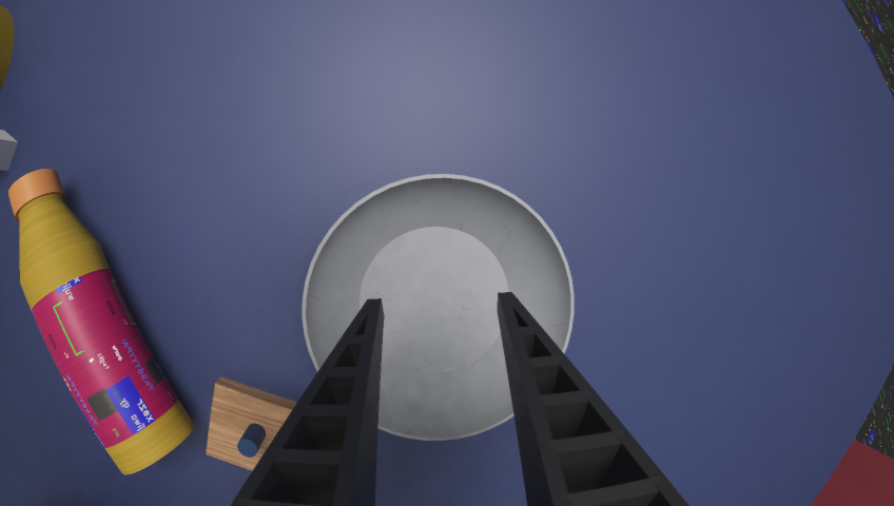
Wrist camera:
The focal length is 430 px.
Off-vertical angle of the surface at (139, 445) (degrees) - 64 degrees
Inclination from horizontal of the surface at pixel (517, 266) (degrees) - 46 degrees
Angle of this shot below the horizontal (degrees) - 81 degrees
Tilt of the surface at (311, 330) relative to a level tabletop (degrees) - 68 degrees
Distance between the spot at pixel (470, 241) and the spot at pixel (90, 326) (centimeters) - 17 centimetres
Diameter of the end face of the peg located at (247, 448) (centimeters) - 1 centimetre
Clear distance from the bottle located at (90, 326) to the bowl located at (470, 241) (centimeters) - 8 centimetres
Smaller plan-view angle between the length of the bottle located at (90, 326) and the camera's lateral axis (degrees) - 64 degrees
